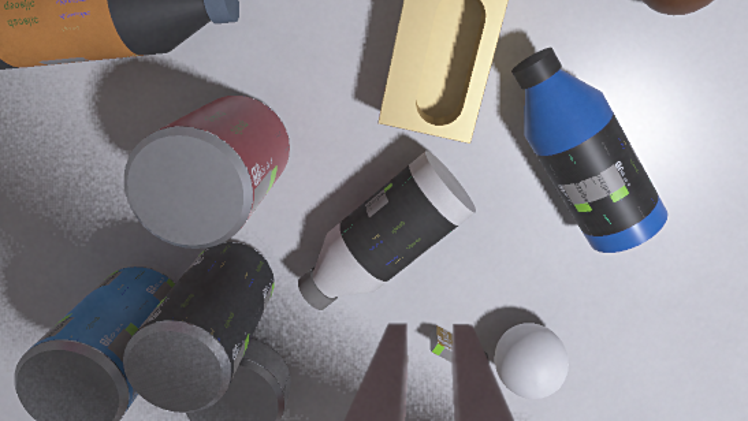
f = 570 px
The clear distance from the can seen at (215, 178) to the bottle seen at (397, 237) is 5.3 centimeters.
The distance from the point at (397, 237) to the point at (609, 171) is 14.6 centimeters.
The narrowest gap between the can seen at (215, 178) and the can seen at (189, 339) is 4.3 centimeters.
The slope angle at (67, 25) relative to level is 12 deg.
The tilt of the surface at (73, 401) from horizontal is 0 deg.
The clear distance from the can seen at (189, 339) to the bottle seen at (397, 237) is 2.6 centimeters.
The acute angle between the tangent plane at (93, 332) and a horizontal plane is 90 deg.
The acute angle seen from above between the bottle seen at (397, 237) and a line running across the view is 42 deg.
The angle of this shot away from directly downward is 22 deg.
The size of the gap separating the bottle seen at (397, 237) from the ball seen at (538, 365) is 9.9 centimeters.
